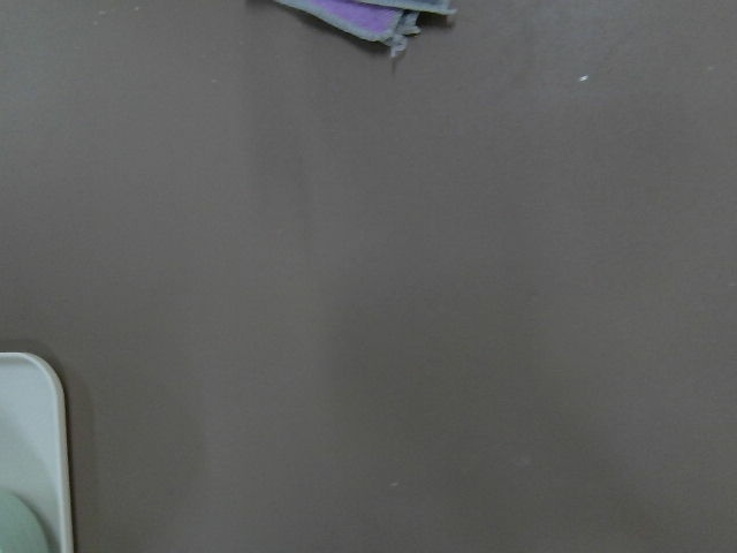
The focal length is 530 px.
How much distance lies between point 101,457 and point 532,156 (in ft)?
1.16

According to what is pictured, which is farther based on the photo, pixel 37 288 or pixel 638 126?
pixel 37 288

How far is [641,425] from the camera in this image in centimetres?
28.9

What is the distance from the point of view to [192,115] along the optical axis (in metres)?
0.35

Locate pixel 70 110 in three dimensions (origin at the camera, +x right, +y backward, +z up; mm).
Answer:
(-211, -375, 116)

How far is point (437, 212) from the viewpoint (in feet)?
1.03

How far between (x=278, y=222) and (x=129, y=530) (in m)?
0.24

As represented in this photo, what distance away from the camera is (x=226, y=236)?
13.70 inches

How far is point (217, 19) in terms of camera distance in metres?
0.34

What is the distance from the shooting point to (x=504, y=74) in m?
0.30

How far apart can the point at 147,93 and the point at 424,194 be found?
0.20 m

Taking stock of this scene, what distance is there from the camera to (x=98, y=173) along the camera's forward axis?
0.37 metres

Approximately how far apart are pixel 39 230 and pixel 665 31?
42.0 cm

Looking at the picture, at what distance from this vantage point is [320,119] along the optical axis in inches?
12.96

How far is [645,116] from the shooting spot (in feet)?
0.93

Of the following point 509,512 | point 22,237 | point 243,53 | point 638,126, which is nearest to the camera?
point 638,126

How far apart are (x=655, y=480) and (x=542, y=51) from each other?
244 mm

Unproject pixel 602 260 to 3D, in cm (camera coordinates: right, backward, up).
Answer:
(12.7, -29.1, 0.8)

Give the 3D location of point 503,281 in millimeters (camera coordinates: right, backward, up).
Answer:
(77, -305, -4)

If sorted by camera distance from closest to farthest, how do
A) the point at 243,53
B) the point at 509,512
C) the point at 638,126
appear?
the point at 638,126 < the point at 509,512 < the point at 243,53

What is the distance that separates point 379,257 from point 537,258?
0.09 metres

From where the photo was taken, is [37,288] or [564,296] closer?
[564,296]

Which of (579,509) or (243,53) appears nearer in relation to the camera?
(579,509)
